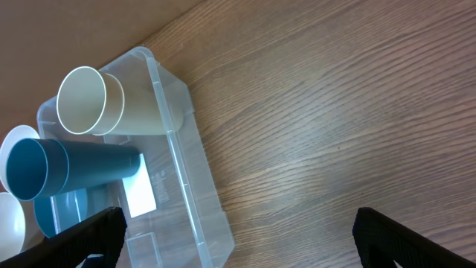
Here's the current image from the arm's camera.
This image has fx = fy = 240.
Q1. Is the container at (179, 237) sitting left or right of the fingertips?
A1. Left

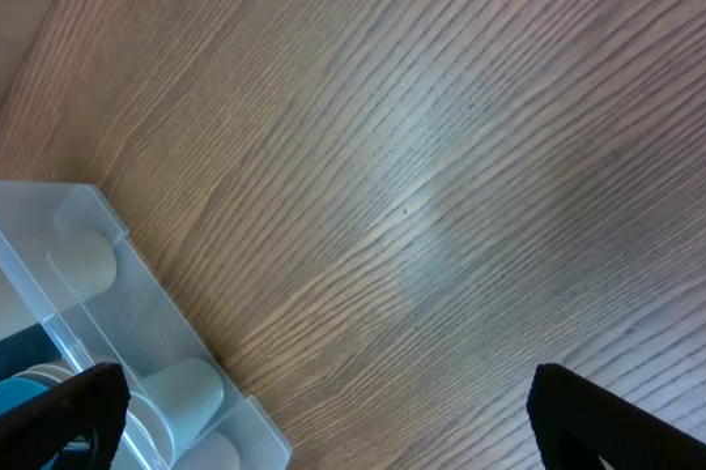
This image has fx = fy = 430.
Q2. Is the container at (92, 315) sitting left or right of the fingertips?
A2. Left

